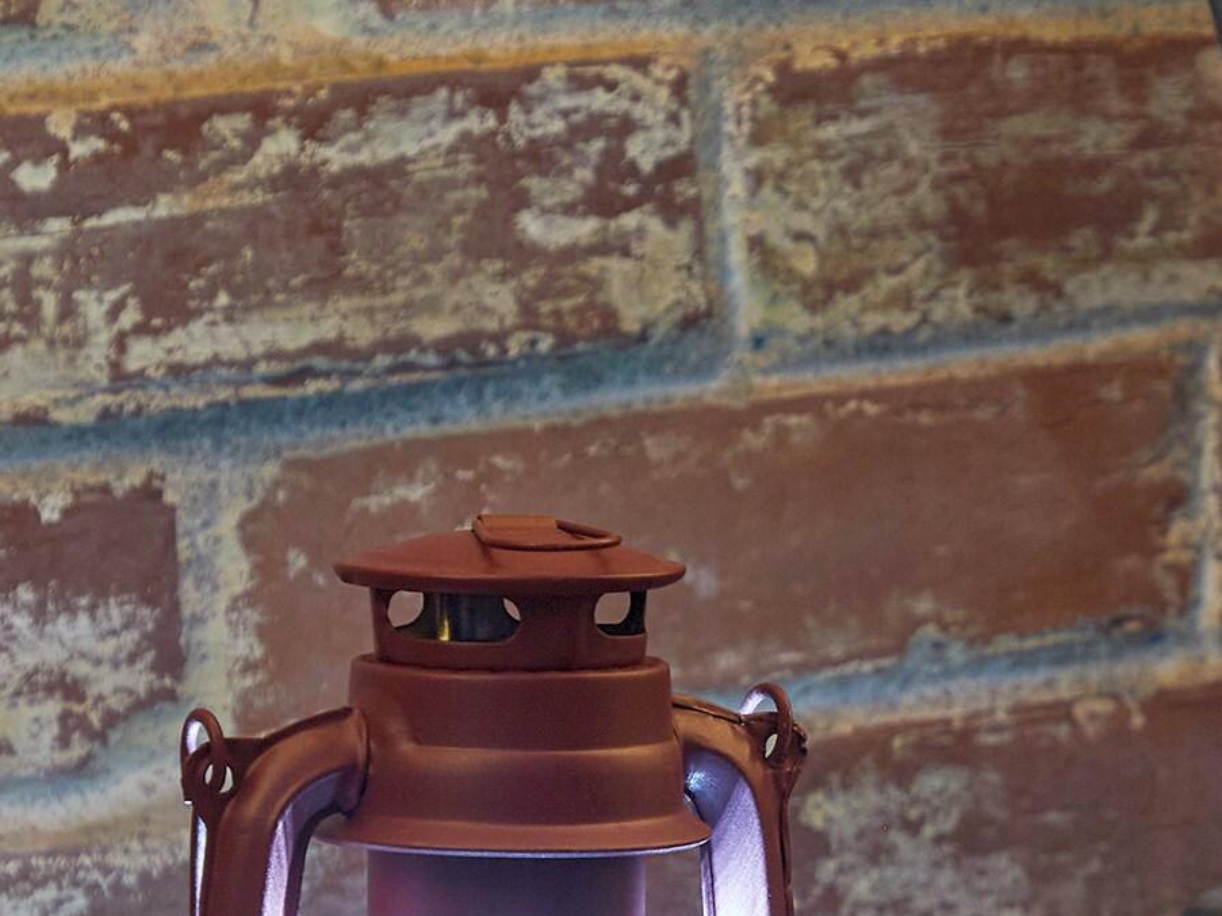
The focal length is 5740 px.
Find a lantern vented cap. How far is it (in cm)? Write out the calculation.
Pixel: (514, 560)
Endpoints: (338, 563), (682, 563)
Size in the image = 682 - 338 = 344 px
Physical size ≈ 5.9 cm
Depth = focal length · physical size / size in the image = 5740 · 5.9 / 344 = 98.4 cm
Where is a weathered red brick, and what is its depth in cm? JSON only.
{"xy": [183, 241], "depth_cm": 121.8}
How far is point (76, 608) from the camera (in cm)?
122.0
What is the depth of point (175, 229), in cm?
121.8
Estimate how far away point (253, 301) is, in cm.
122.6
